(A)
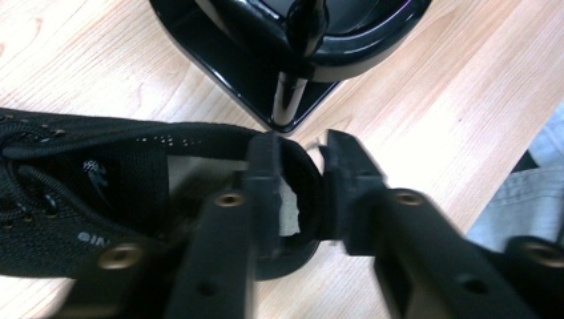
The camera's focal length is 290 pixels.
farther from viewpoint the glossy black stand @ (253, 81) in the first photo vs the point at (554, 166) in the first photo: the point at (554, 166) in the first photo
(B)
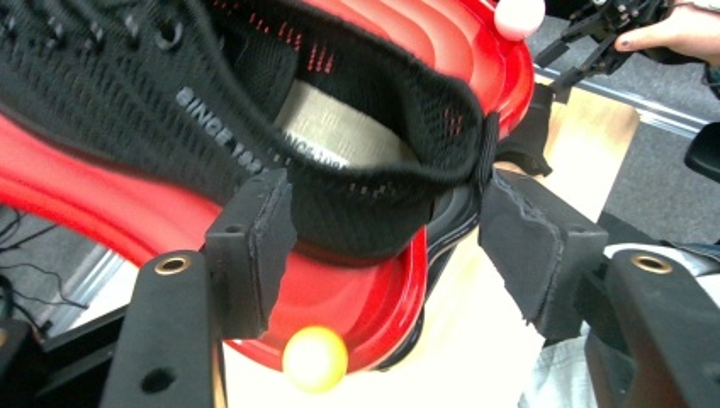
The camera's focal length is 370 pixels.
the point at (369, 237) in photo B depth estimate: 7.4 in
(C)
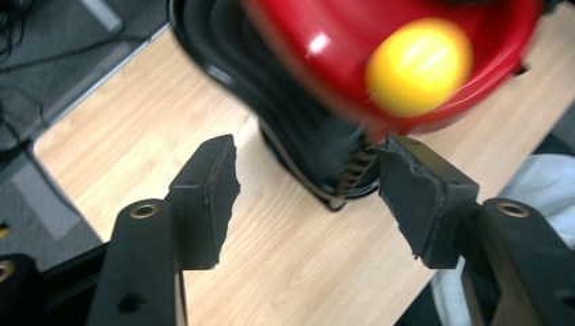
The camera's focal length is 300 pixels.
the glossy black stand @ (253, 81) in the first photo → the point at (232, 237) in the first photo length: 6.8 in
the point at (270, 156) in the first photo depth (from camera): 3.8 in
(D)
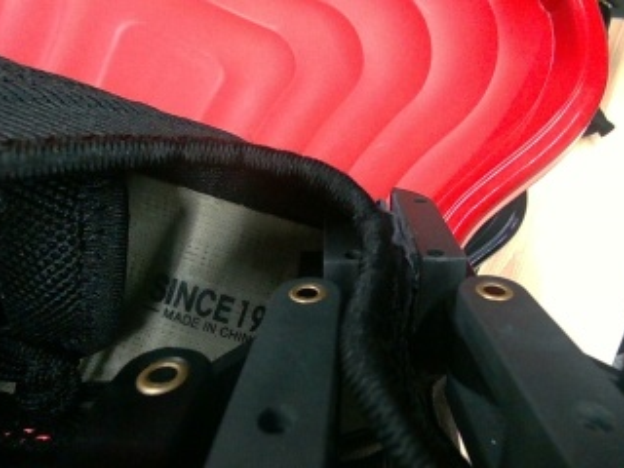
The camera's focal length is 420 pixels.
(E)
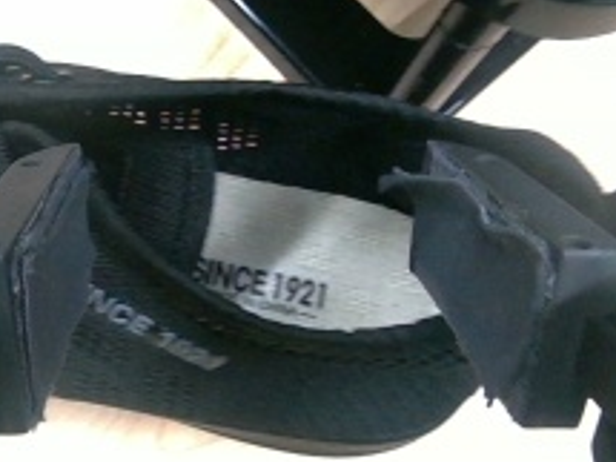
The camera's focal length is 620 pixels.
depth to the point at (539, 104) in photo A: 9.8 in
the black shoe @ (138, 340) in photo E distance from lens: 5.6 in
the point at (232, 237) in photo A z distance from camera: 2.5 in
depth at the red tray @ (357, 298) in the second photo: 8.1 in
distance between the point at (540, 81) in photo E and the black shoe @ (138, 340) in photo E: 7.7 in
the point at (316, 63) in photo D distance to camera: 6.6 in
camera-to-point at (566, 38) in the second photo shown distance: 18.9 in
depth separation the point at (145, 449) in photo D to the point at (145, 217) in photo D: 3.3 in
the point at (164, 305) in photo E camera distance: 5.5 in
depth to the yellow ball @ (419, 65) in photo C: 3.6 in
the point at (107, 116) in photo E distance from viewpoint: 5.2 in
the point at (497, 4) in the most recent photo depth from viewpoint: 5.5 in
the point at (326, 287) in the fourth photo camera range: 3.2 in
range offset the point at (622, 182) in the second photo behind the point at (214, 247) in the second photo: 40.1 in
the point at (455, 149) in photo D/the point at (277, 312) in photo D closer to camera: the point at (277, 312) in photo D
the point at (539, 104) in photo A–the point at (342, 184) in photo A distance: 10.5 in
